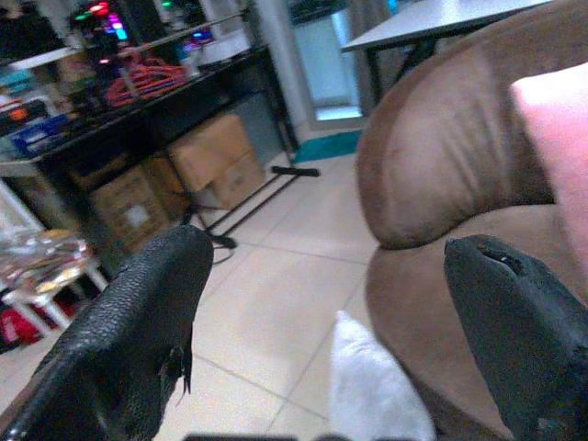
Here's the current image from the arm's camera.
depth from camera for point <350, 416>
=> 591 mm
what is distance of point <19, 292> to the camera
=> 1400 mm
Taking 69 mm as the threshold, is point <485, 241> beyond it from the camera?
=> yes
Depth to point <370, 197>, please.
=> 754 mm
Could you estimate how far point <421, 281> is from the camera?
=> 687 mm
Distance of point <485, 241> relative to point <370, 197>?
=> 672 mm
